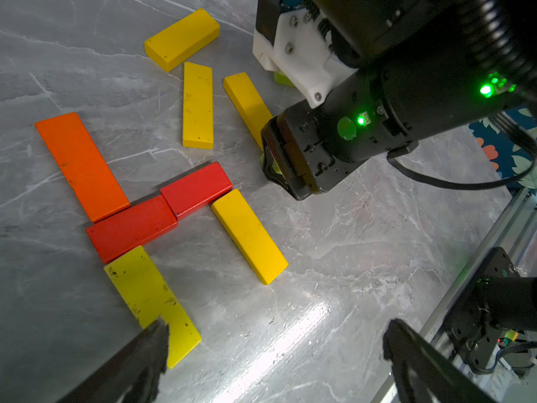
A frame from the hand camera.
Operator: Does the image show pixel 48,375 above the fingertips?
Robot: no
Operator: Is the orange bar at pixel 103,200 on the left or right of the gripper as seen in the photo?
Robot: left
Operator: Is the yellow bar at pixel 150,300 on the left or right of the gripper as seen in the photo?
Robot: left
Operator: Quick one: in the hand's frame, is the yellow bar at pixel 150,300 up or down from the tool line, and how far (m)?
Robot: down: 0.056 m
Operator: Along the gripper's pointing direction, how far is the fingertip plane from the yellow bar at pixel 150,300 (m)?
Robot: about 0.064 m
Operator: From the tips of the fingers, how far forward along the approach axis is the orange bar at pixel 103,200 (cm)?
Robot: about 10.3 cm
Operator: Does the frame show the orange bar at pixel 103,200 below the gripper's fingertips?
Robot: no
